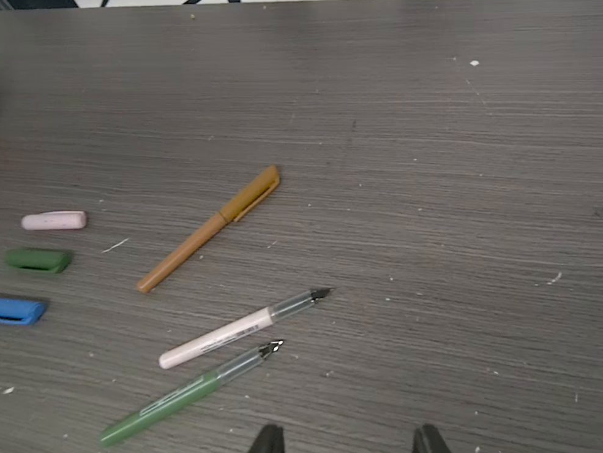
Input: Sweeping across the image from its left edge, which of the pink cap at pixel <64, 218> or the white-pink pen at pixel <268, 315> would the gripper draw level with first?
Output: The pink cap
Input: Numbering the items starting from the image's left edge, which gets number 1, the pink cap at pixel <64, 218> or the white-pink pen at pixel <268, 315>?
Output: The pink cap
